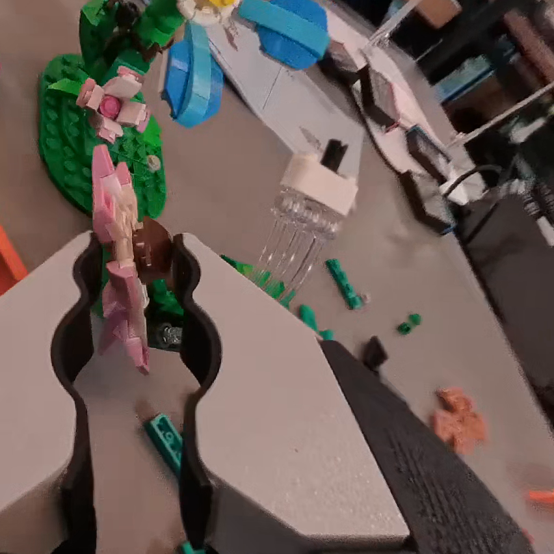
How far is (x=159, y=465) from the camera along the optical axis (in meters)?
0.172

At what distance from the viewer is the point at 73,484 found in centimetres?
6.6

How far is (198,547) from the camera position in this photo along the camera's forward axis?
16.2 cm

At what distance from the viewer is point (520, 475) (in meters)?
0.384

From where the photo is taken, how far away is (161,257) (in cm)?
14.0

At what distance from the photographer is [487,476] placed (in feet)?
1.139

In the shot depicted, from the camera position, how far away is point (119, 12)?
0.674 ft

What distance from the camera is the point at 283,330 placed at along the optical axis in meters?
0.101
